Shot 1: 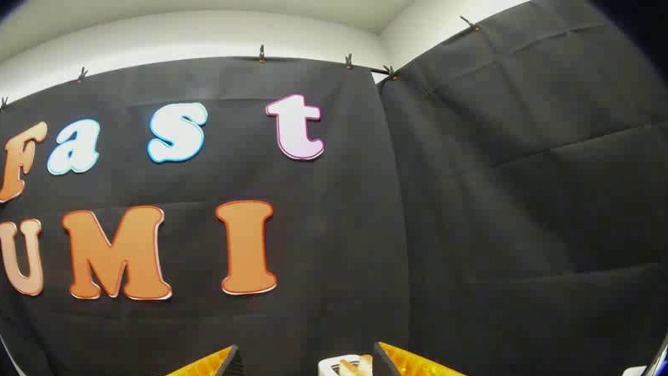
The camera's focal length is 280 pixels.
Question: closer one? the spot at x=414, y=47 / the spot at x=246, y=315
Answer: Looks like the spot at x=246, y=315.

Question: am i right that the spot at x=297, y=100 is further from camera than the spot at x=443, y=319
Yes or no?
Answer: yes

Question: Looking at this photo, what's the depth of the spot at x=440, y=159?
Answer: The depth is 0.891 metres.

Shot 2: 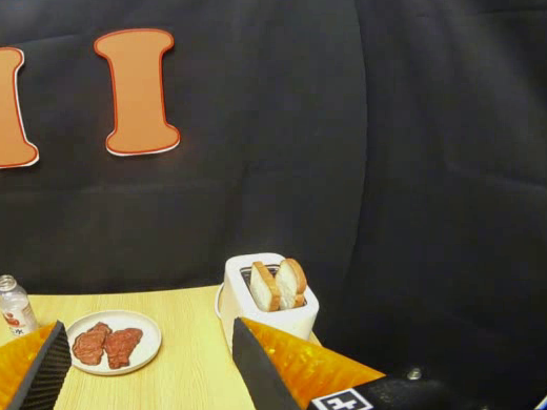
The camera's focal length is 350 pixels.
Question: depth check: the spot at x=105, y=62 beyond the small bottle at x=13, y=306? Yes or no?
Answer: yes

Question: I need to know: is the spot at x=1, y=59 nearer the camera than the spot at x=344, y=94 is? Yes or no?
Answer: yes

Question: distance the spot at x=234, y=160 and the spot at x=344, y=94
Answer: Just about 0.341 metres.

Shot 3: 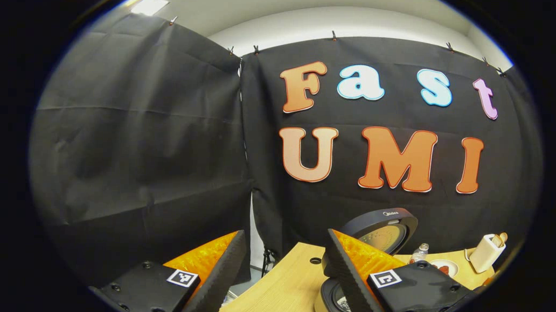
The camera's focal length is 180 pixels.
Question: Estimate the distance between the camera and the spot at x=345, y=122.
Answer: 0.751 metres from the camera.

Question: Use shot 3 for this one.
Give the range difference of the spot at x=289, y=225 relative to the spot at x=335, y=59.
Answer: About 0.260 metres.

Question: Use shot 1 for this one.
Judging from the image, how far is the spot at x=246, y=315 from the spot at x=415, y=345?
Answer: The distance is about 0.620 metres.

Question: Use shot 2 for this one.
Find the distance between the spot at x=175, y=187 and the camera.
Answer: It's roughly 0.736 metres from the lens.

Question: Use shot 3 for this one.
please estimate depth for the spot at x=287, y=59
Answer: Roughly 0.897 metres from the viewpoint.

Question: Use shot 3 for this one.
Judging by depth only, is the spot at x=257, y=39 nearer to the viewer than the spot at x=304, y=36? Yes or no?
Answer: no

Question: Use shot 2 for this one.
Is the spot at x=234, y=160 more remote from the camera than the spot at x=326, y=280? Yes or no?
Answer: no

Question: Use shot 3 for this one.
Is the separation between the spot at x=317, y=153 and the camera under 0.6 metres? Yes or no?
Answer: no

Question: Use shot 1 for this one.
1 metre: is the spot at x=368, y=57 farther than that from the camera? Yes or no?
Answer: yes

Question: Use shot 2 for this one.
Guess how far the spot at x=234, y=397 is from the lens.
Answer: 0.471 metres or so.

